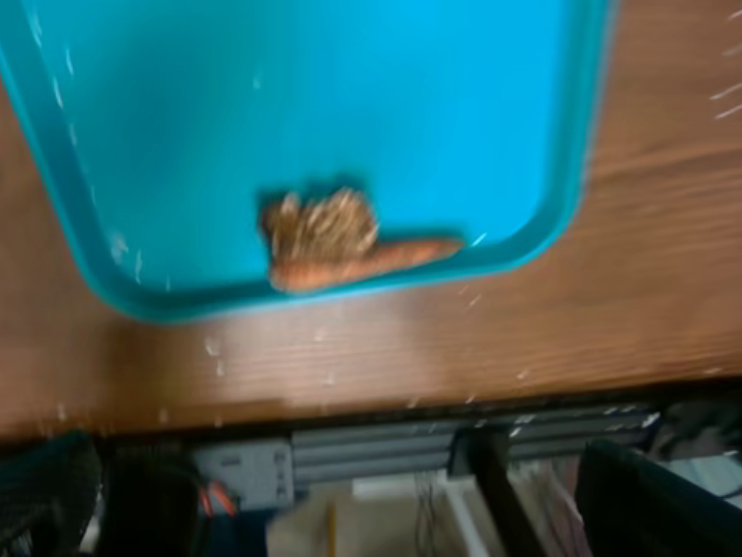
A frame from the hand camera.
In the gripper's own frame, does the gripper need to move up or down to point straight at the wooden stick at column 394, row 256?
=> down
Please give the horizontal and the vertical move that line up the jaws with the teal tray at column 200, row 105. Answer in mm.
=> left 75, then up 38
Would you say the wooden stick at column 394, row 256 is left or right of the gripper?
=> right
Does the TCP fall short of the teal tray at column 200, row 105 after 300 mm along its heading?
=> No.
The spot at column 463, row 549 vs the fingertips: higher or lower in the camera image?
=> Lower.
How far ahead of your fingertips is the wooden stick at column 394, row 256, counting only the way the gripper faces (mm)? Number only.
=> 217
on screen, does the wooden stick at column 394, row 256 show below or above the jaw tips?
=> Above.
